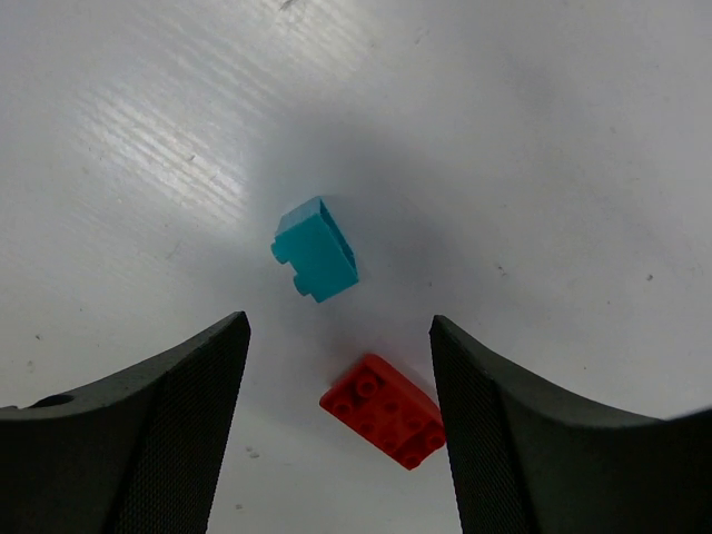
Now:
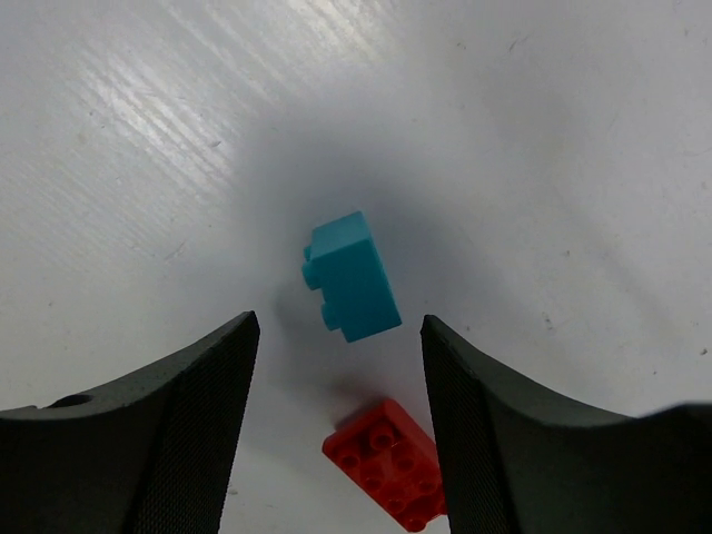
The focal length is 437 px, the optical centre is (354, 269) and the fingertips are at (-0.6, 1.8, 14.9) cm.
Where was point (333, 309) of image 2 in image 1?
[302, 278]
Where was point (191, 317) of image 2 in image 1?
[194, 304]
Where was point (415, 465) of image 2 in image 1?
[400, 407]
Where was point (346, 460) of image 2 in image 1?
[338, 408]
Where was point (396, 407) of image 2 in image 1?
[376, 358]
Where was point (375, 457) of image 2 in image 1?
[366, 404]
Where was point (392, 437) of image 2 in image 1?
[375, 384]
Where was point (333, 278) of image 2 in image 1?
[297, 252]
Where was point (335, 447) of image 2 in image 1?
[329, 399]
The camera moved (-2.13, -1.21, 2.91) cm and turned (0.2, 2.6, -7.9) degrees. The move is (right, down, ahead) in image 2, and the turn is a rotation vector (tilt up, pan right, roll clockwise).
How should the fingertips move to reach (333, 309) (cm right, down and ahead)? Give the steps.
In image 1: (302, 278)
Lens distortion: small
Corrected for the turn = (302, 278) rotated by (-0.2, -2.6, 7.9) degrees = (281, 271)
Disparity in x = 281 - 333 = -52 px
Pixels from centre = 281 - 354 = -73 px
Depth = (focal length * move right - pixels from centre * move ahead) / disparity = (437 * (-2.13) - (-73) * 2.91) / (-52) = (-930.81 - (-212.43)) / (-52) = -718.38 / (-52) = 13.8 cm
Right of the camera = (x - centre x) * depth / focal length = (333 - 354) * 13.8 / 437 = -0.7 cm
Down from the camera = (y - centre y) * depth / focal length = (309 - 269) * 13.8 / 437 = 1.3 cm
Offset = (right, down, depth) - fingertips = (-0.7, 1.3, 13.8) - (-0.6, 1.8, 14.9) = (-0.1, -0.5, -1.1) cm
Between the fingers? maybe
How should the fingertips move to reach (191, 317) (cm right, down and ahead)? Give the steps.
In image 1: (194, 304)
Lens distortion: small
Corrected for the turn = (194, 304) rotated by (-0.2, -2.6, 7.9) degrees = (168, 282)
Disparity in y = 282 - 317 = -35 px
Pixels from centre = 282 - 269 = 13 px
Depth = (focal length * move down - pixels from centre * move ahead) / disparity = (437 * (-1.21) - 13 * 2.91) / (-35) = (-528.77 - 37.83) / (-35) = -566.6 / (-35) = 16.2 cm
Right of the camera = (x - centre x) * depth / focal length = (191 - 354) * 16.2 / 437 = -6.0 cm
Down from the camera = (y - centre y) * depth / focal length = (317 - 269) * 16.2 / 437 = 1.8 cm
Offset = (right, down, depth) - fingertips = (-6.0, 1.8, 16.2) - (-0.6, 1.8, 14.9) = (-5.4, 0.0, 1.3) cm
Between the fingers? no
